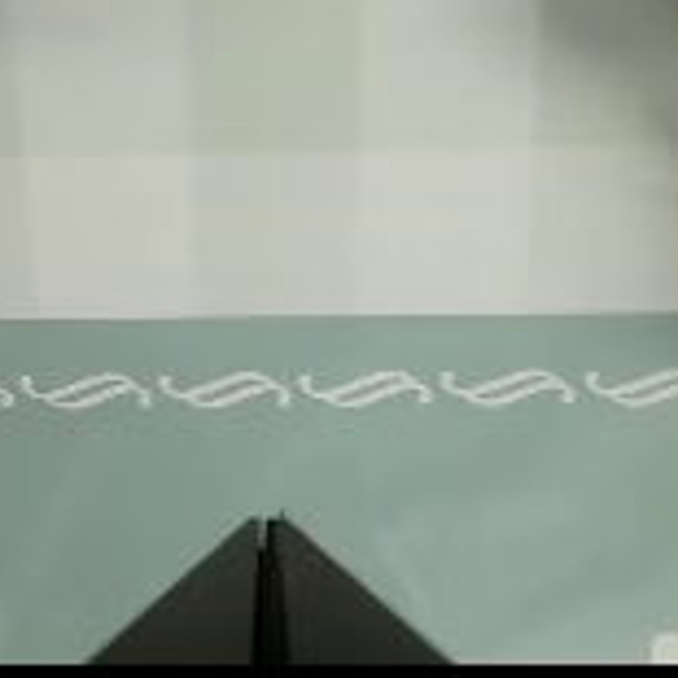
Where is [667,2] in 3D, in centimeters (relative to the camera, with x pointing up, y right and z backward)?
(8.1, 7.8, -25.0)

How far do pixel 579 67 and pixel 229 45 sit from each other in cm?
8.7

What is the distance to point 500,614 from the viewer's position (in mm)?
290

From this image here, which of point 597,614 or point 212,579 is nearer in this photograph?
point 212,579

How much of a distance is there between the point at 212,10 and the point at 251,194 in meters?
0.05

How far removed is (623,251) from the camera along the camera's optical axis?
265mm

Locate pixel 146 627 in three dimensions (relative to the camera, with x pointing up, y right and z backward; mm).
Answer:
(-41, -27, -140)

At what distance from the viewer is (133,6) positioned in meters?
0.24

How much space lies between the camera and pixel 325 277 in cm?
26.8

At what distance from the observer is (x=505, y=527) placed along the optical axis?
0.946 feet

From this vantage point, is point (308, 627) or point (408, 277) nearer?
point (308, 627)

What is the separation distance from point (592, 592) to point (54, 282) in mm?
175

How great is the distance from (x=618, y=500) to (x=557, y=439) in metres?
0.03

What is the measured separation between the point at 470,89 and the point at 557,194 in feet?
0.12

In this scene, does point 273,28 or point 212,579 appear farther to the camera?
point 273,28

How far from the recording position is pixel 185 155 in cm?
25.6

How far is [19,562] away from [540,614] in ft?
0.50

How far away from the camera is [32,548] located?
28.3 cm

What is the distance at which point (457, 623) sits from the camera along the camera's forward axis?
294mm

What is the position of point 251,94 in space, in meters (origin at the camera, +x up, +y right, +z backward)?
(0.062, -0.022, -0.253)

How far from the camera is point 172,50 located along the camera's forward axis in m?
0.25
